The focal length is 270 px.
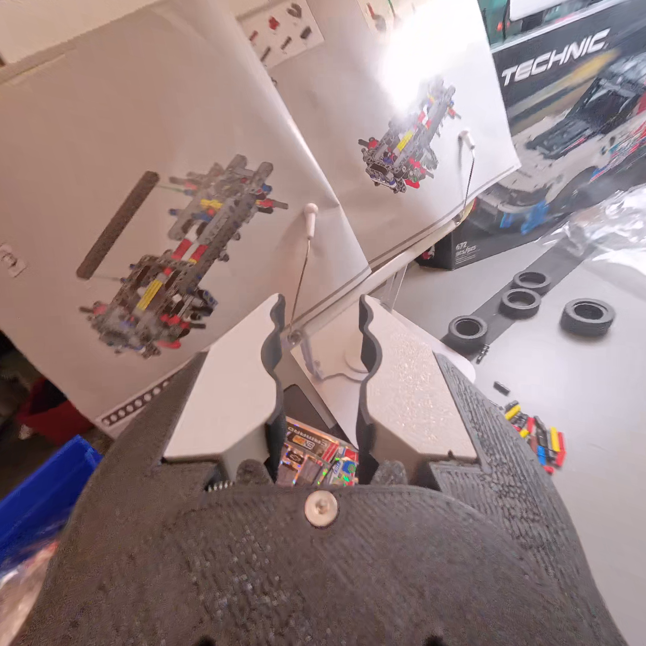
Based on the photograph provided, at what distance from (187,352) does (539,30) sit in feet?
1.572

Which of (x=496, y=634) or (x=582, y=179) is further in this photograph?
(x=582, y=179)

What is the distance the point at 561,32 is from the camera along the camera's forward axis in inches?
11.39

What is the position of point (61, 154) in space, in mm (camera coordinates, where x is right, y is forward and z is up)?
(-142, 148, 92)

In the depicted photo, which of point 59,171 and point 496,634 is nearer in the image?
point 496,634

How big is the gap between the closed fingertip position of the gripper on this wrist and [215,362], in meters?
0.078

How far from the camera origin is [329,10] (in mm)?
190

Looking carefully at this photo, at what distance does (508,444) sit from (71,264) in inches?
8.83

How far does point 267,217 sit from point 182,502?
0.557 feet

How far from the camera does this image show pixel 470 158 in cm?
25.9

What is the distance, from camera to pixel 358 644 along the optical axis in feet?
0.120

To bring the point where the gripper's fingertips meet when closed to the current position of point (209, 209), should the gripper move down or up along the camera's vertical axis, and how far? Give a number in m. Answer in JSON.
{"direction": "up", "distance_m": 0.058}

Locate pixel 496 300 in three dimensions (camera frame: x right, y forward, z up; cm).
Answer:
(24.4, 38.2, 3.1)

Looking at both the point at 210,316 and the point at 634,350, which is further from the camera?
the point at 634,350

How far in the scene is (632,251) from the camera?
0.345 m

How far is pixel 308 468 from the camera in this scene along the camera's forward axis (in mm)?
292

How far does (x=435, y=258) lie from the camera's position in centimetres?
45.9

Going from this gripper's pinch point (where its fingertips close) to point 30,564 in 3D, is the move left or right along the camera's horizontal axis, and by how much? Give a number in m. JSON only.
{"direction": "left", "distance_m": 0.248}

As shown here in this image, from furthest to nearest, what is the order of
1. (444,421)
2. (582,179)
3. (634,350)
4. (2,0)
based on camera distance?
(582,179)
(634,350)
(2,0)
(444,421)

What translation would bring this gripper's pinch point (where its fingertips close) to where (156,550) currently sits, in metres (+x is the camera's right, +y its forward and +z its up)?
(-0.027, -0.108, -0.052)

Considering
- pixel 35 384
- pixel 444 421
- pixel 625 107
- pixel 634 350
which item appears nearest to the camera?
pixel 444 421

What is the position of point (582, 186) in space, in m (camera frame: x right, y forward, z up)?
(0.383, 0.401, 0.202)

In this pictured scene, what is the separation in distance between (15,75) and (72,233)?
0.077 metres

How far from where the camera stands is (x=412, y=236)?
0.226 m

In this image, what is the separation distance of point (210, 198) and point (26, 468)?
82.75 inches

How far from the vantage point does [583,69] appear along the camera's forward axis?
1.023 feet

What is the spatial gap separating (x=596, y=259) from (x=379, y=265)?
0.365 meters
